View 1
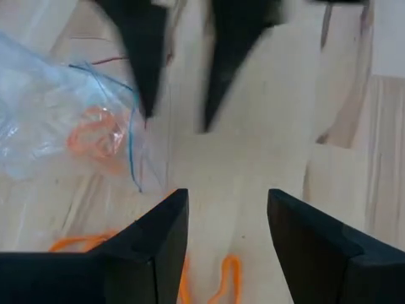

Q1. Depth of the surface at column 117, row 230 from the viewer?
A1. around 20.8 centimeters

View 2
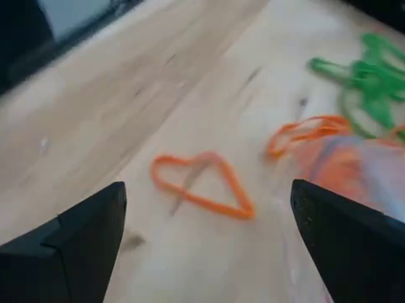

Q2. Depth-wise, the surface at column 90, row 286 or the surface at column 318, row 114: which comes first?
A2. the surface at column 90, row 286

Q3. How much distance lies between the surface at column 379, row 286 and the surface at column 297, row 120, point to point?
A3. around 18.6 centimeters

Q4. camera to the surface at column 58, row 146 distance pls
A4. around 17.3 centimeters

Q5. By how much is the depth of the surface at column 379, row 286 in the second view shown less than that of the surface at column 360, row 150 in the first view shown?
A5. 14.5 centimeters

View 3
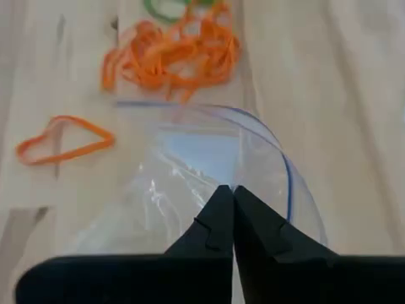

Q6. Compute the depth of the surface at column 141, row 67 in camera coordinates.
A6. around 24.3 centimeters

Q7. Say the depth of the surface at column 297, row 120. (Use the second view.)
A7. around 23.9 centimeters

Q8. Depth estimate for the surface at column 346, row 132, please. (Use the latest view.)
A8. around 24.7 centimeters

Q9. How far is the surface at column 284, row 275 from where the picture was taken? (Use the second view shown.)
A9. around 17.1 centimeters

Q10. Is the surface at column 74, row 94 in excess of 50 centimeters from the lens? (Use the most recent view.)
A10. no

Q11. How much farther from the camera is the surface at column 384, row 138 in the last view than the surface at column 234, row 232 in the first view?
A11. 5.0 centimeters

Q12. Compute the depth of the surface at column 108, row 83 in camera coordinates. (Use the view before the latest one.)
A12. around 20.9 centimeters

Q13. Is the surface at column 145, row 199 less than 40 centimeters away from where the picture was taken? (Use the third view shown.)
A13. yes

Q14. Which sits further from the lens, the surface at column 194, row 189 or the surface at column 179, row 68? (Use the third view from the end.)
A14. the surface at column 179, row 68

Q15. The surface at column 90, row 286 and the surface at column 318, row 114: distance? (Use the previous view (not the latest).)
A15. around 23.3 centimeters

